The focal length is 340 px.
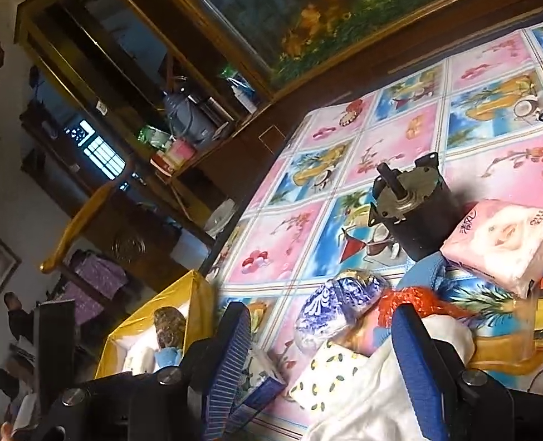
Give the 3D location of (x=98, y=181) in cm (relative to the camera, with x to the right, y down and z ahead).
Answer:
(-203.1, -44.4, 361.0)

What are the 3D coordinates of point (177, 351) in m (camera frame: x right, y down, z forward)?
(-0.108, 0.145, 0.353)

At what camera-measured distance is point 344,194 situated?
426 millimetres

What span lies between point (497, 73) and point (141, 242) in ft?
3.378

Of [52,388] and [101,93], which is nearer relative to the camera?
[52,388]

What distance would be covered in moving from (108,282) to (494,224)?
3.902 m

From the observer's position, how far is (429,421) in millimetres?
68

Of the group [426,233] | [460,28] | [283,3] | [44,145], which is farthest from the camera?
[44,145]

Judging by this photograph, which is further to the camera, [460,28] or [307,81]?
[307,81]

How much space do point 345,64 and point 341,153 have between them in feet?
3.064

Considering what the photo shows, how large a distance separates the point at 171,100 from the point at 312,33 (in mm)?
893

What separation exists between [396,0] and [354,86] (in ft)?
1.366

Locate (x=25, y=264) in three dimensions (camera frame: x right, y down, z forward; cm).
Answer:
(-356.6, 61.9, 396.0)

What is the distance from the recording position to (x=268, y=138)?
1.674 metres

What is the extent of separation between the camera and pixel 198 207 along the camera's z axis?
2400 millimetres

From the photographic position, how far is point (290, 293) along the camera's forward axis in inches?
14.33

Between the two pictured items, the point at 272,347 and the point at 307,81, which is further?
the point at 307,81

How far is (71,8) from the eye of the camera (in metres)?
1.874

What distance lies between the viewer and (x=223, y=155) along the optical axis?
177.8cm

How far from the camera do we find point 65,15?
187.7 cm

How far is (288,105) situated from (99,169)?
2.980 m

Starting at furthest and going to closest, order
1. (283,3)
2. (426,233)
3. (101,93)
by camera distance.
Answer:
1. (101,93)
2. (283,3)
3. (426,233)

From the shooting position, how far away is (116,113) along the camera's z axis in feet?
6.925
